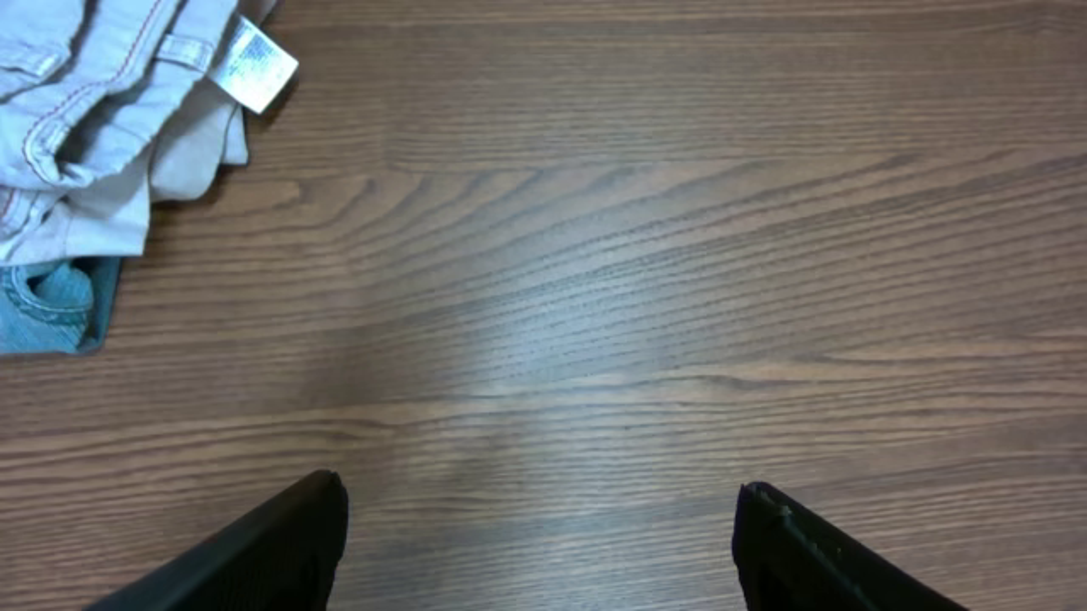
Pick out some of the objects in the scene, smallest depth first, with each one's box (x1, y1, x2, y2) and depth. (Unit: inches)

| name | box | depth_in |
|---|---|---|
| light blue denim clothing | [0, 0, 238, 238] | 9.0 |
| light blue denim clothing | [0, 258, 121, 355] | 9.4 |

